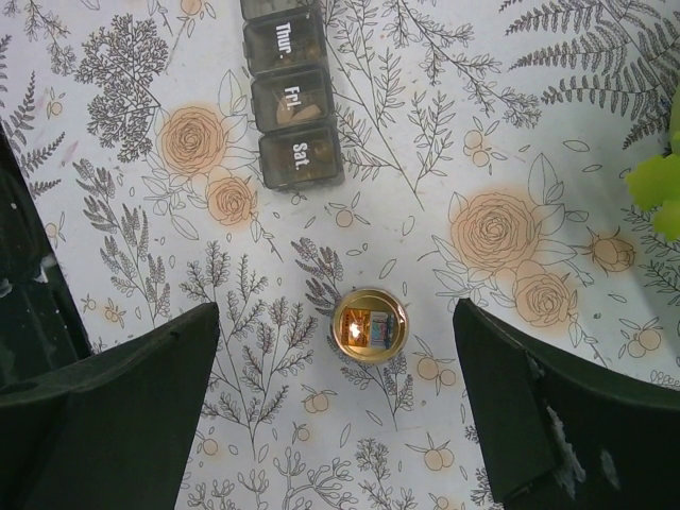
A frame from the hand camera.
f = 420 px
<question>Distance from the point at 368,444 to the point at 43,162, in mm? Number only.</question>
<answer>251</answer>
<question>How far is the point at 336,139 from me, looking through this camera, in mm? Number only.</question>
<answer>201</answer>
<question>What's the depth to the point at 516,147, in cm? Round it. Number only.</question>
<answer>21</answer>
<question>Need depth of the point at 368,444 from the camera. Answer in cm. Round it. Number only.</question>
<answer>22</answer>
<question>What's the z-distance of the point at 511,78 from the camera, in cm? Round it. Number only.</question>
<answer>21</answer>
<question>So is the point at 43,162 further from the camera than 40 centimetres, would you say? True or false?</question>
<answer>False.</answer>
